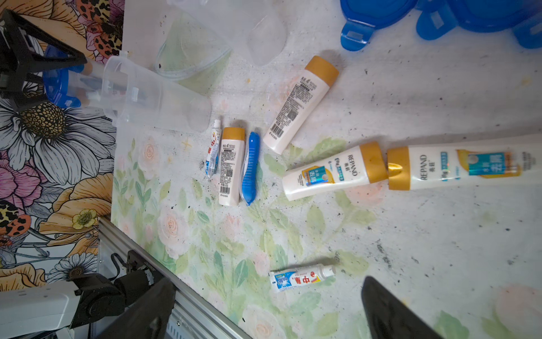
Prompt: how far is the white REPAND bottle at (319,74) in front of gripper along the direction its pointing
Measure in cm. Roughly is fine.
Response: About 19 centimeters, forward only.

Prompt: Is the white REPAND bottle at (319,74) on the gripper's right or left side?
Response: Hmm, right.

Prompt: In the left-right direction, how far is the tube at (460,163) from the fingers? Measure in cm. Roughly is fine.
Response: 17 centimeters to the right, roughly.

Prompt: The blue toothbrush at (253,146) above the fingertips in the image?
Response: Yes.

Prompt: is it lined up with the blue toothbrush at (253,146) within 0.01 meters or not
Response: No

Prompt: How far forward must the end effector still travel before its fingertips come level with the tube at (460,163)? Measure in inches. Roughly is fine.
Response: About 4 inches along the axis.

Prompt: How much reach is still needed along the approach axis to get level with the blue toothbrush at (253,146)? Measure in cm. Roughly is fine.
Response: Approximately 22 centimeters.

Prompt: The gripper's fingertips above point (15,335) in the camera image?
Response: Yes.

